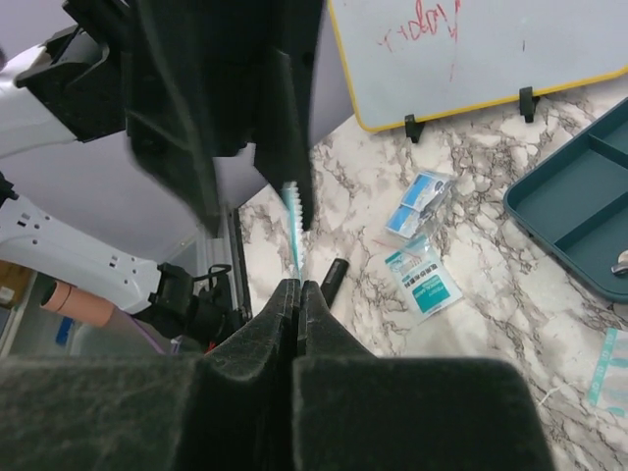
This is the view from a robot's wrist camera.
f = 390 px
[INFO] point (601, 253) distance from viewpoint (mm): 344
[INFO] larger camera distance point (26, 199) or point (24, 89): point (26, 199)
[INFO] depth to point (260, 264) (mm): 650
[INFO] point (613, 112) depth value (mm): 376
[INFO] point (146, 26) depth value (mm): 148
